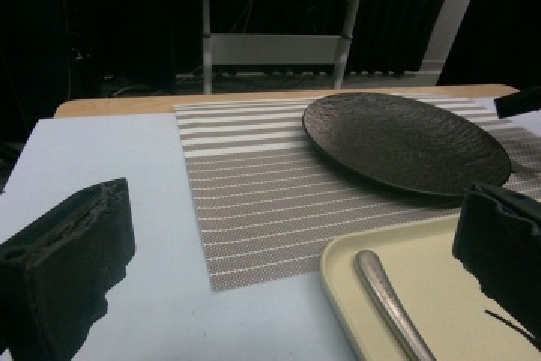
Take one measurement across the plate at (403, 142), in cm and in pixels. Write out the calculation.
Actual size ≈ 20.1 cm
Edge pixels: (304, 115), (509, 174)
Size in pixels = √((509 − 304)² + (174 − 115)²) = 213 px
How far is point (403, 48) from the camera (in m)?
2.423
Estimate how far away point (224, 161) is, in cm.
31.3
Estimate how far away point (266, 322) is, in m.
0.188
